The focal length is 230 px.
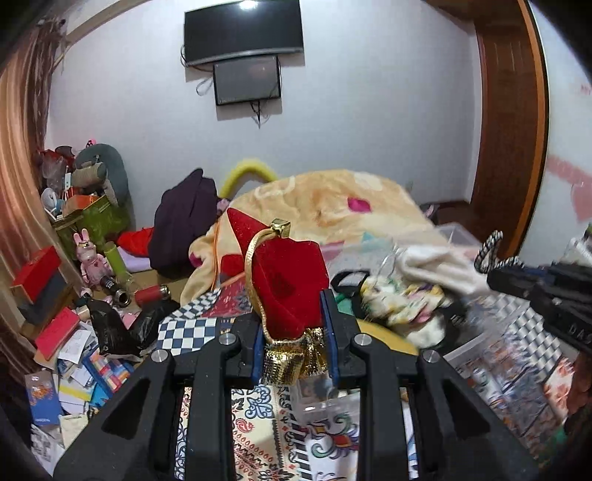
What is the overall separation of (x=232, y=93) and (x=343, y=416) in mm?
1452

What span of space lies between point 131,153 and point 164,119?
0.338 m

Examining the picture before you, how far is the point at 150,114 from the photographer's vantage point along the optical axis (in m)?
1.098

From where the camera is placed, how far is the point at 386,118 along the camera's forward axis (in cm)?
140.6

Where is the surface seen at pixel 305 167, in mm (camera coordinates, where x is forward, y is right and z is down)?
(1511, 60, -491)

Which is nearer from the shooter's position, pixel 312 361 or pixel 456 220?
pixel 312 361

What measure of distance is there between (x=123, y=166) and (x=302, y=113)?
1.263 metres

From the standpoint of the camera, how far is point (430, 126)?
1.479m

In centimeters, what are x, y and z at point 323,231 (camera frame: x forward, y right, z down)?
(64.8, 7.8, -2.1)

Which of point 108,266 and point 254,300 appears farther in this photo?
point 108,266

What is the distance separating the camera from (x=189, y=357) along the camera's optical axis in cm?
7.2

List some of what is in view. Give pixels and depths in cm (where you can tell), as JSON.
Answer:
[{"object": "cord", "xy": [488, 252]}, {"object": "red velvet pouch", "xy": [287, 278], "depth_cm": 12.5}]

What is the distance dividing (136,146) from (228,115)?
0.685 metres

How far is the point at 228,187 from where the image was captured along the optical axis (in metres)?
1.445

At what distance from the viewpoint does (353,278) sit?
242 millimetres

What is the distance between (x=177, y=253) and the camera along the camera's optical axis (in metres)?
0.663

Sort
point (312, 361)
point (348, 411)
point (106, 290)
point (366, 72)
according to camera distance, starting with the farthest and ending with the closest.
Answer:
point (366, 72), point (106, 290), point (348, 411), point (312, 361)

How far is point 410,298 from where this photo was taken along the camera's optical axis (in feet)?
0.583
